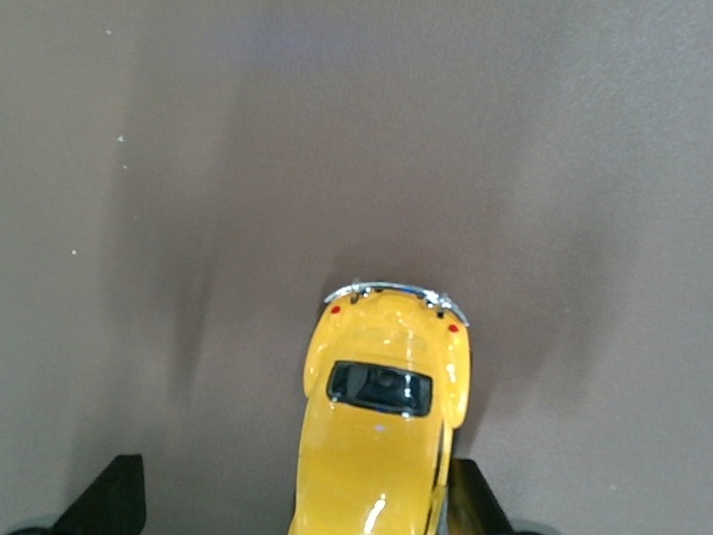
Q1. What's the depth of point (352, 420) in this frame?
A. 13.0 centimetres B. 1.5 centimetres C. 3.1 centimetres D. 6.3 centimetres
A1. A

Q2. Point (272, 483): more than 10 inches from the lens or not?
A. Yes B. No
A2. B

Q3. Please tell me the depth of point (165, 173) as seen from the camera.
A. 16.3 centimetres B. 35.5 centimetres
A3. A

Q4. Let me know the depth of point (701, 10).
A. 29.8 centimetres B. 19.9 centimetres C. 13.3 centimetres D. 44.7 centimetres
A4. C

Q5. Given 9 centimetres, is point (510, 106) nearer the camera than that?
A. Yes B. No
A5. B

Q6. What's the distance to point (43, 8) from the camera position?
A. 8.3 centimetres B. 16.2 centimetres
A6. B

